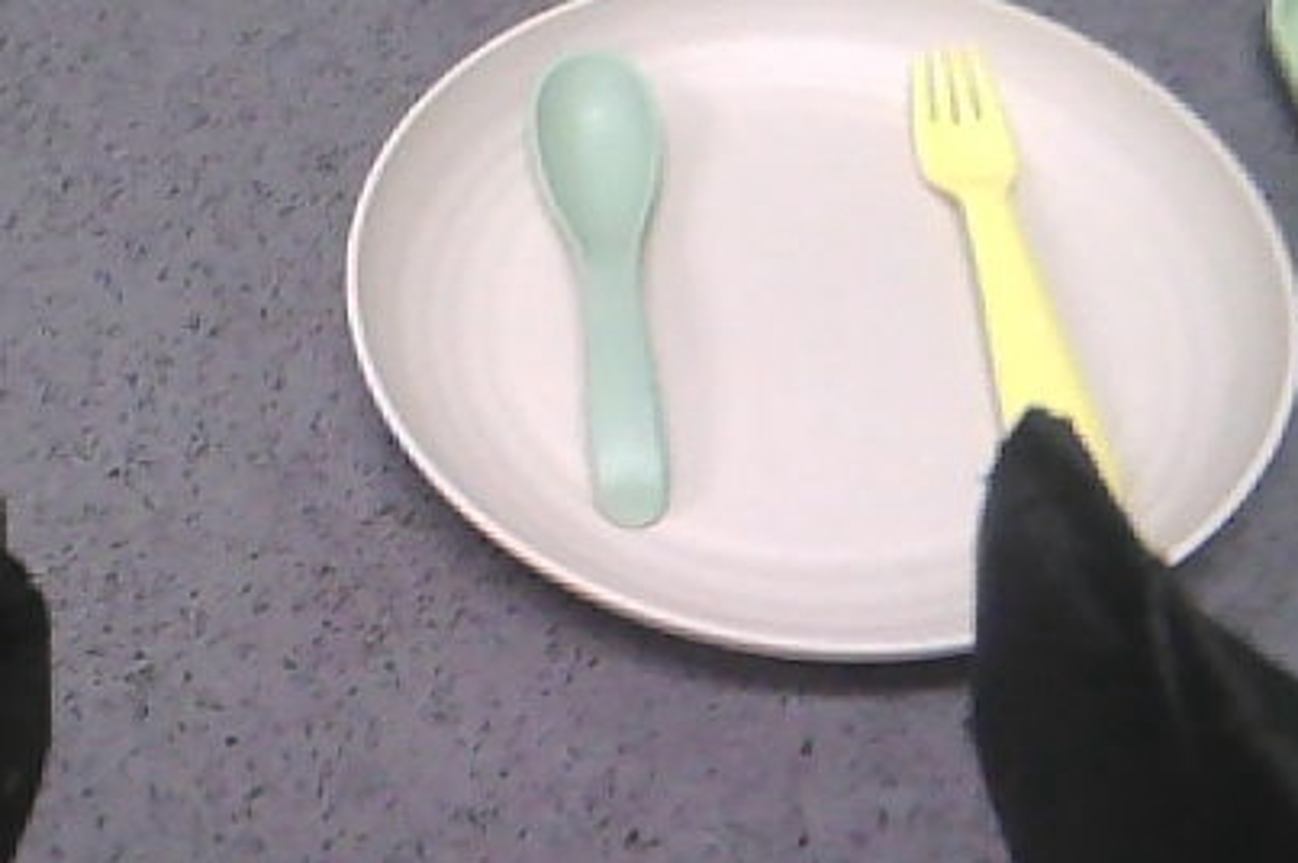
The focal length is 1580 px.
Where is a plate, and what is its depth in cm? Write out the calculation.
Location: (816, 336)
Edges: (349, 312), (1296, 312)
Size in the image = 1296 - 349 = 947 px
Real size ~ 21.9 cm
Distance from the camera = focal length * real size / size in the image = 1580 * 21.9 / 947 = 36.5 cm
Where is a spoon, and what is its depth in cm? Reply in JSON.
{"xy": [594, 111], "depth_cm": 43.6}
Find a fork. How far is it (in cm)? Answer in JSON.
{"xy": [967, 149], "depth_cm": 43.4}
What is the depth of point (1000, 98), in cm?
44.3
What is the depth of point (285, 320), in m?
0.415
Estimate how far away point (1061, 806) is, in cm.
9.4
